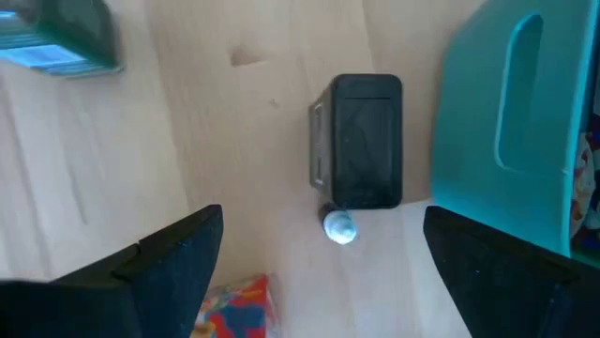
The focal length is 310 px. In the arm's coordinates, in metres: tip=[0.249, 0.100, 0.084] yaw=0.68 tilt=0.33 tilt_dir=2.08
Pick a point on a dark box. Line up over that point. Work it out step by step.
Dark box: pixel (356, 153)
Spot straight below the gripper: (306, 189)
Offset right in the image ≈ 0.014 m
Offset up in the image ≈ 0.024 m
Image right, in the arm's axes = (cos(yaw), sin(yaw)) = (cos(0.68), sin(0.68)) = (0.778, 0.629)
Image up, in the arm's axes = (-sin(yaw), cos(yaw)) = (-0.629, 0.778)
Move = offset right × image right + offset up × image up = 0.014 × (0.778, 0.629) + 0.024 × (-0.629, 0.778) = (-0.004, 0.027) m
New position = tip + move = (0.249, 0.100) + (-0.004, 0.027) = (0.245, 0.127) m
Distance to move = √((-0.004)² + 0.027²) = 0.027 m
Already lined up (within 0.02 m)? 0.027 ≥ 0.02, so no
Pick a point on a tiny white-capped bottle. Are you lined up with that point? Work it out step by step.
Tiny white-capped bottle: pixel (339, 227)
Spot straight below the gripper: (306, 189)
Offset right in the image ≈ 0.016 m
Offset up in the image ≈ -0.018 m
Image right, in the arm's axes = (cos(yaw), sin(yaw)) = (cos(0.68), sin(0.68)) = (0.778, 0.629)
Image up, in the arm's axes = (-sin(yaw), cos(yaw)) = (-0.629, 0.778)
Move = offset right × image right + offset up × image up = 0.016 × (0.778, 0.629) + (-0.018) × (-0.629, 0.778) = (0.024, -0.004) m
New position = tip + move = (0.249, 0.100) + (0.024, -0.004) = (0.273, 0.096) m
Distance to move = √(0.024² + (-0.004)²) = 0.024 m
Lined up (within 0.02 m)? 0.024 ≥ 0.02, so no
